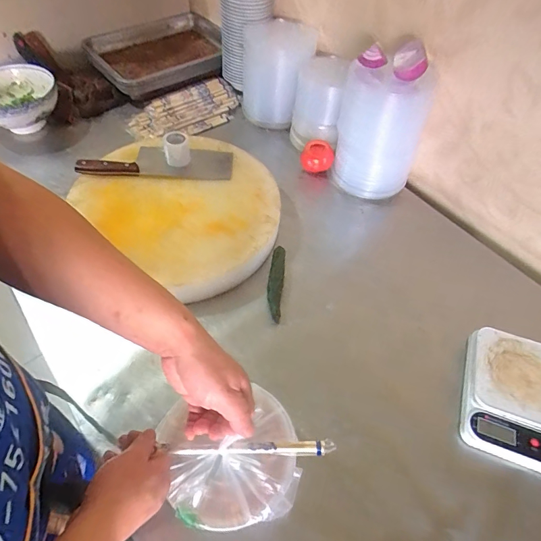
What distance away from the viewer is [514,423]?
57.4cm

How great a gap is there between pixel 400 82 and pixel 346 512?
715 mm

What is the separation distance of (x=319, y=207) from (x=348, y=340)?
306 mm

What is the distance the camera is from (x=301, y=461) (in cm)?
57.0

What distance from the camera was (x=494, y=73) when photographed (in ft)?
2.428

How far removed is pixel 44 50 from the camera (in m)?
1.003

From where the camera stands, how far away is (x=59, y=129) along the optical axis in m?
0.978

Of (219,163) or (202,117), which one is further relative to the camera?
(202,117)

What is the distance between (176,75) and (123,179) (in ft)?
1.492

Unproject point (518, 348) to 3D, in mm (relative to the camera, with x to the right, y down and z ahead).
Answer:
(405, 128, 638)

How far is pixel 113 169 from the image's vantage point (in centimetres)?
78.6

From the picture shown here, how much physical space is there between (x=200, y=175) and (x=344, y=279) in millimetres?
368

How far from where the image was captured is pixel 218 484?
0.456 metres

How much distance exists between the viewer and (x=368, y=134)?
782 millimetres

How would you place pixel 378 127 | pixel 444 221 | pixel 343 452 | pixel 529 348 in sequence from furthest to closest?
pixel 444 221
pixel 378 127
pixel 529 348
pixel 343 452

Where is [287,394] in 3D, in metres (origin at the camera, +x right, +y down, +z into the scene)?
(0.027, 0.197, 0.622)

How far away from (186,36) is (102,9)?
24.5cm

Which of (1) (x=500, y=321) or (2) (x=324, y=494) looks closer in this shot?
(2) (x=324, y=494)

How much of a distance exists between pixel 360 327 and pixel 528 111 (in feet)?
1.646

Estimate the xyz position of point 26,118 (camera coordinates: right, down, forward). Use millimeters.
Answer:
(-536, -333, 855)

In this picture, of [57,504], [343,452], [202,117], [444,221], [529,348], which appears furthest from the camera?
[202,117]

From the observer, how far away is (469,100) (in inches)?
30.81

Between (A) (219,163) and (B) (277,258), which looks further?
(A) (219,163)
